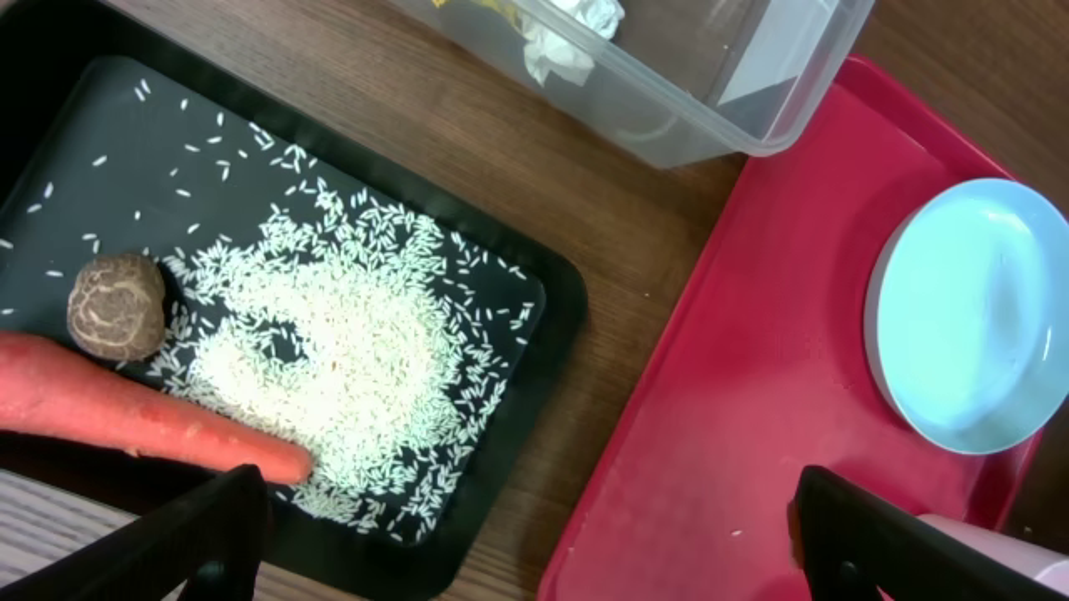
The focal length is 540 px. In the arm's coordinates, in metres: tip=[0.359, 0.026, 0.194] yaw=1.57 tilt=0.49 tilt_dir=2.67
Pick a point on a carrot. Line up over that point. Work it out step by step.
Carrot: at (69, 401)
Where the gripper would land: (444, 357)
Gap right in the picture ≈ -0.158 m
Gap up in the picture ≈ -0.011 m
Picture right, in the arm's axes = (cos(yaw), sin(yaw)) = (cos(1.57), sin(1.57)) = (0.001, 1.000)
Picture up, in the arm's axes = (-sin(yaw), cos(yaw)) = (-1.000, 0.001)
Move = gap right × picture right + gap up × picture up = -0.158 × (0.001, 1.000) + (-0.011) × (-1.000, 0.001) = (0.011, -0.158) m
New position = tip + move = (0.359, 0.026) + (0.011, -0.158) = (0.370, -0.132) m
Length of the move = √(0.011² + (-0.158)²) = 0.158 m
Lined up before the move (within 0.02 m)? 0.158 ≥ 0.02, so no
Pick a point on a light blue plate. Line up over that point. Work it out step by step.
Light blue plate: at (966, 303)
Where the gripper would land: (444, 357)
Gap right in the picture ≈ 0.363 m
Gap up in the picture ≈ 0.030 m
Picture right, in the arm's axes = (cos(yaw), sin(yaw)) = (cos(1.57), sin(1.57)) = (0.001, 1.000)
Picture up, in the arm's axes = (-sin(yaw), cos(yaw)) = (-1.000, 0.001)
Move = gap right × picture right + gap up × picture up = 0.363 × (0.001, 1.000) + 0.030 × (-1.000, 0.001) = (-0.030, 0.363) m
New position = tip + move = (0.359, 0.026) + (-0.030, 0.363) = (0.329, 0.389) m
Length of the move = √((-0.030)² + 0.363²) = 0.364 m
Lined up before the move (within 0.02 m)? 0.364 ≥ 0.02, so no
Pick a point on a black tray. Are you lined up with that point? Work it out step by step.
Black tray: at (361, 565)
Where the gripper would land: (444, 357)
Gap right in the picture ≈ -0.043 m
Gap up in the picture ≈ -0.107 m
Picture right, in the arm's axes = (cos(yaw), sin(yaw)) = (cos(1.57), sin(1.57)) = (0.001, 1.000)
Picture up, in the arm's axes = (-sin(yaw), cos(yaw)) = (-1.000, 0.001)
Move = gap right × picture right + gap up × picture up = -0.043 × (0.001, 1.000) + (-0.107) × (-1.000, 0.001) = (0.107, -0.043) m
New position = tip + move = (0.359, 0.026) + (0.107, -0.043) = (0.466, -0.017) m
Length of the move = √(0.107² + (-0.043)²) = 0.115 m
Lined up (within 0.02 m)? 0.115 ≥ 0.02, so no
